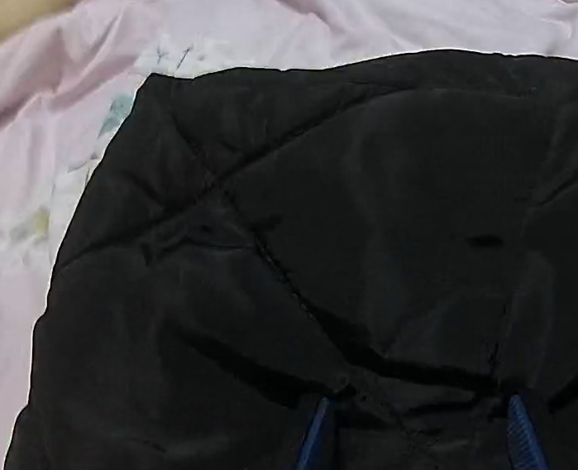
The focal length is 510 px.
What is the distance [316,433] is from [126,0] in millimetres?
480

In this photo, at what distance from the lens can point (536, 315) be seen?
99mm

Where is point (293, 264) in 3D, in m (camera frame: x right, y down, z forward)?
(0.001, 0.007, 0.121)

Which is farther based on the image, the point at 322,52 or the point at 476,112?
the point at 322,52

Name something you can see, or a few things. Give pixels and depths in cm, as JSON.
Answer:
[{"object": "large black padded jacket", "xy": [511, 233], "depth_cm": 10.8}]

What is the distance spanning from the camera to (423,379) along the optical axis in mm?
103

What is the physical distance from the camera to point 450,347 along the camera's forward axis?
0.337 feet

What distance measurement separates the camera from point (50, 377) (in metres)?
0.12

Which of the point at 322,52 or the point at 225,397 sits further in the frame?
the point at 322,52

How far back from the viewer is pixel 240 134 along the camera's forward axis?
140 millimetres

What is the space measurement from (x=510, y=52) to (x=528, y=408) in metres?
0.26

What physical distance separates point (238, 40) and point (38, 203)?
189 millimetres

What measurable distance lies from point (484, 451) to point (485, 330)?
0.03 meters

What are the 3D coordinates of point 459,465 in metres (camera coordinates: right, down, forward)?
(0.033, 0.048, 0.093)

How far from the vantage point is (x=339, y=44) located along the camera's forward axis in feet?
1.11

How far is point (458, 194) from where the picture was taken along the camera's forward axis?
4.51 inches

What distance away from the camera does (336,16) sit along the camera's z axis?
0.36 m

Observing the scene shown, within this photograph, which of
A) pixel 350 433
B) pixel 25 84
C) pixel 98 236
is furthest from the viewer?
pixel 25 84
